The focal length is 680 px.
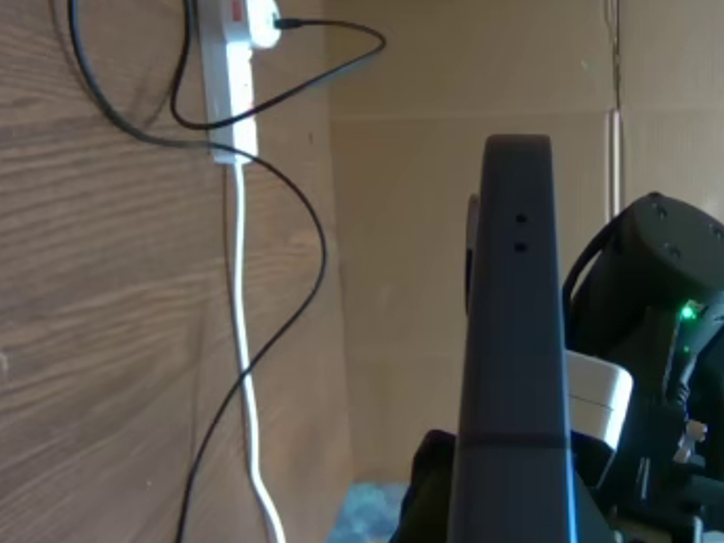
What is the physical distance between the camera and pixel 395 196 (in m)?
1.091

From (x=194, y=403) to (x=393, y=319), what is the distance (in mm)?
561

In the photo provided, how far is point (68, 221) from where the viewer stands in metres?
0.436

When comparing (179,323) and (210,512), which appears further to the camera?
(210,512)

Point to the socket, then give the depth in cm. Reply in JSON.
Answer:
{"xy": [233, 55], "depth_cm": 63.5}

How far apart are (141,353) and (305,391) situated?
1.338ft

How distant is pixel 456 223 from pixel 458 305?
0.132 metres

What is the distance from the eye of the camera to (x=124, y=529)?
0.482m

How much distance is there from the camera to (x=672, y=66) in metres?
0.974

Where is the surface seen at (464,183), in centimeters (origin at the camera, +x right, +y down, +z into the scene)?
(16.4, -13.9, 106.4)

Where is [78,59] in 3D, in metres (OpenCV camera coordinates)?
(-0.169, -0.129, 0.448)

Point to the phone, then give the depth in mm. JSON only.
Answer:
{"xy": [515, 370], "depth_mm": 80}

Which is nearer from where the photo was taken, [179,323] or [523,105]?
[179,323]

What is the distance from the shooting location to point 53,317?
1.381 ft

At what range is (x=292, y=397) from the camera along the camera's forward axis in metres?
0.850

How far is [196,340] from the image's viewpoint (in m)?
0.599

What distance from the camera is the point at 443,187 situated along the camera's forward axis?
1.072m

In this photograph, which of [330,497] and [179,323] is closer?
[179,323]

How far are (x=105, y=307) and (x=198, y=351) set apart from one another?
0.136m
